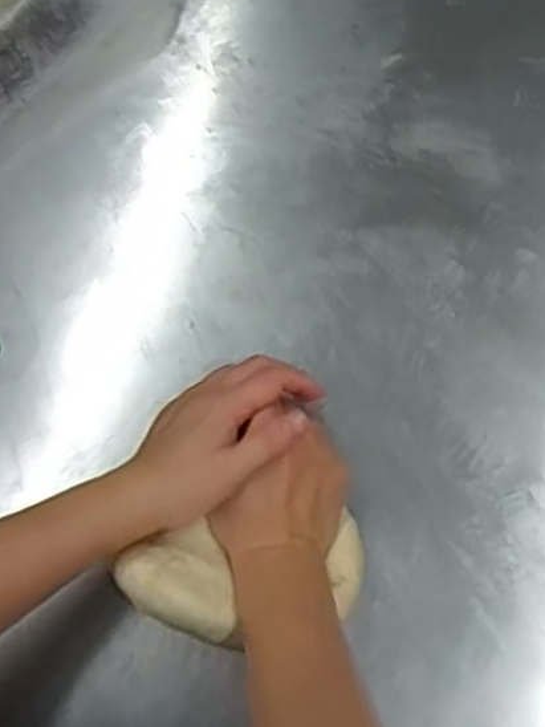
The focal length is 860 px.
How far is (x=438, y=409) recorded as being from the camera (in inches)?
23.70

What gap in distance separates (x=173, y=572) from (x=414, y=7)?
48.8 centimetres

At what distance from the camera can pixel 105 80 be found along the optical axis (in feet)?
2.260

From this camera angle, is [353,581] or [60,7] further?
[60,7]

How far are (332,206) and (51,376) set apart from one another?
24.0 cm

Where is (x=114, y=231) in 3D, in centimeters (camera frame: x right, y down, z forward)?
(-12.0, -10.3, 67.5)

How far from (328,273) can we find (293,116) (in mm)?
139

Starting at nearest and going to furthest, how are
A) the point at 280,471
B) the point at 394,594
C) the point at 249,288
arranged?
the point at 280,471
the point at 394,594
the point at 249,288

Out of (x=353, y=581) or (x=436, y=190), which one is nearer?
(x=353, y=581)

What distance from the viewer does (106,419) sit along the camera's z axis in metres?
0.619

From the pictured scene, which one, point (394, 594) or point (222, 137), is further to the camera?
point (222, 137)

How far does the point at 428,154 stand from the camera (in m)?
0.653

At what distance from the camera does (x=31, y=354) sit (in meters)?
0.645

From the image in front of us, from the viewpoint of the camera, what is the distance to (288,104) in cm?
67.6

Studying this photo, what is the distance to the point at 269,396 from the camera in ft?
1.759

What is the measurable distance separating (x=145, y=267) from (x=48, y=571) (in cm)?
25.6

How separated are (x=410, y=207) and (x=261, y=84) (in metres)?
0.163

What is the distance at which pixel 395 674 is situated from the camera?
0.556m

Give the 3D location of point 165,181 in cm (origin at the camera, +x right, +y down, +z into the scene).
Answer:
(-8.2, -14.3, 67.4)

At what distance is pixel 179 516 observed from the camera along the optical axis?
50.6cm

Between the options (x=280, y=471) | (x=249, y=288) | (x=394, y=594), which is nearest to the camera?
(x=280, y=471)

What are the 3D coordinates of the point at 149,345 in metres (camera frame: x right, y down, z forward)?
(-0.087, -0.014, 0.630)

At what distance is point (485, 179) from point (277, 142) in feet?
0.540
